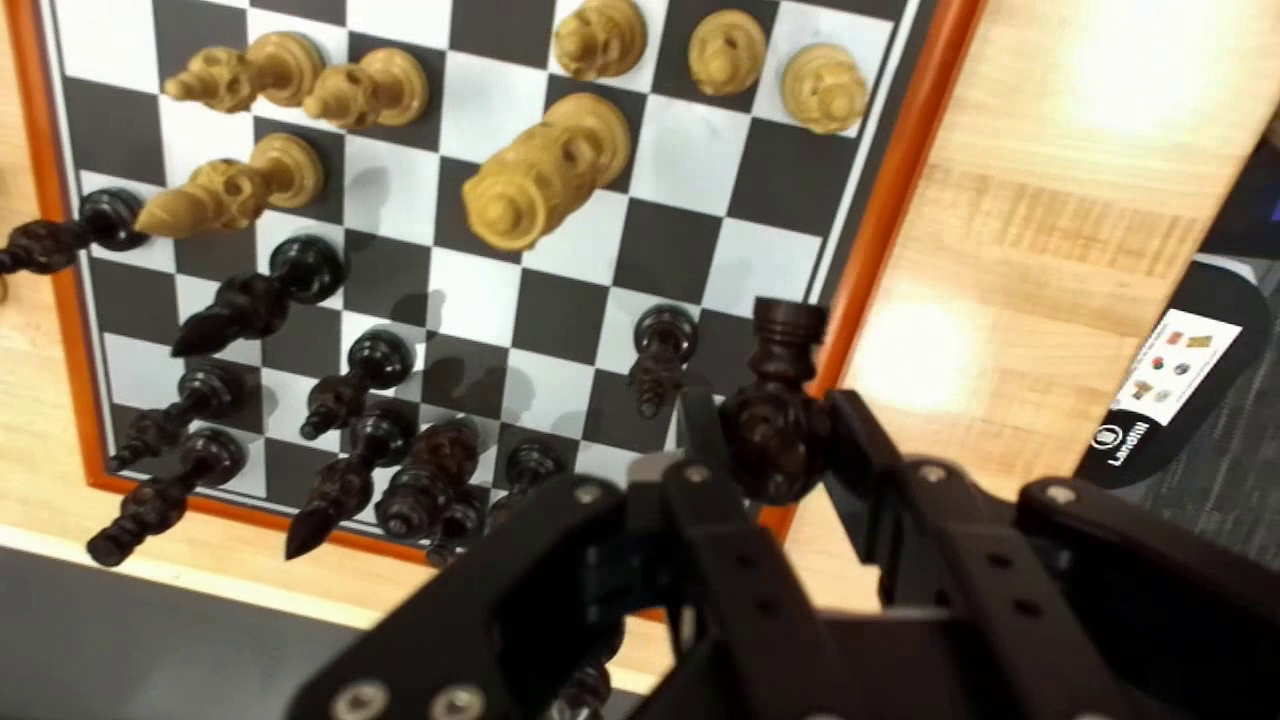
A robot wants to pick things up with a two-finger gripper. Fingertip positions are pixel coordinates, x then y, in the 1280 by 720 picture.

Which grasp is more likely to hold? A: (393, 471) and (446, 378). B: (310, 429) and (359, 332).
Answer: B

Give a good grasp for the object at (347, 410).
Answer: [[269, 358], [417, 424]]

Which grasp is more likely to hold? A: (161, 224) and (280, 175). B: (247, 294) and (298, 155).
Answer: A

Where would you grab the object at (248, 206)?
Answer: [[152, 124], [281, 264]]

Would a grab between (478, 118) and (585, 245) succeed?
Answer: Yes

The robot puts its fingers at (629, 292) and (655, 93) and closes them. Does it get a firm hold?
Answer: No

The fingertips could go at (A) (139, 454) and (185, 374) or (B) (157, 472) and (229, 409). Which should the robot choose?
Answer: A

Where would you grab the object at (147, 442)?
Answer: [[113, 371], [225, 467]]

